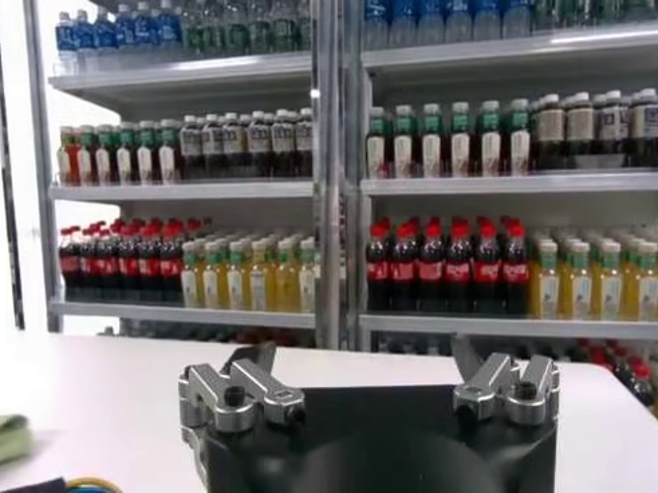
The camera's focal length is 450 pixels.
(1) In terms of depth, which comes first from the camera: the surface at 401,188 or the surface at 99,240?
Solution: The surface at 401,188.
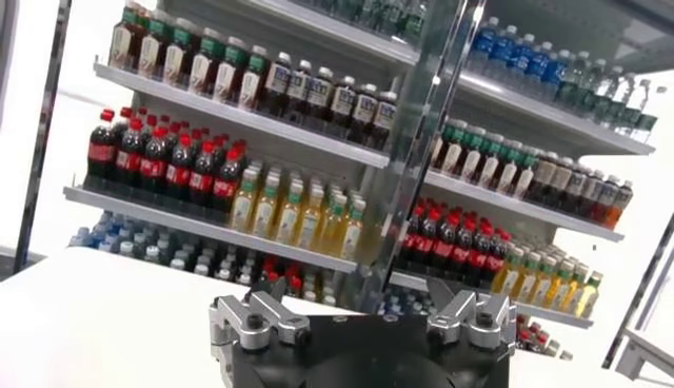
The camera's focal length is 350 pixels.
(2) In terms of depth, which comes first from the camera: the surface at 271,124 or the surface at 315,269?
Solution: The surface at 271,124.
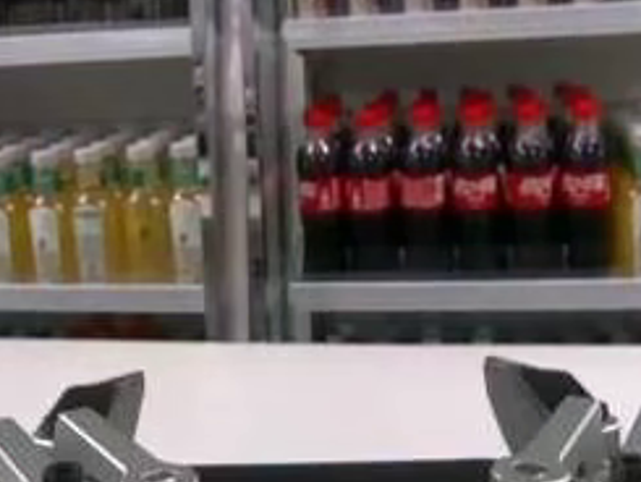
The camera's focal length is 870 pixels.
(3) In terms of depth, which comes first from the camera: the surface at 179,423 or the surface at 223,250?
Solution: The surface at 179,423.
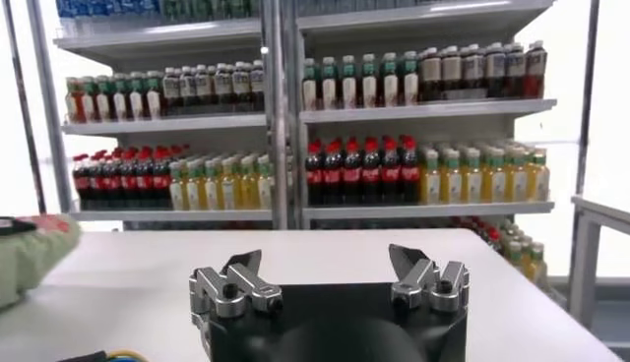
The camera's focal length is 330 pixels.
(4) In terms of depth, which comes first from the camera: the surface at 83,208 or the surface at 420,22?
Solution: The surface at 420,22.
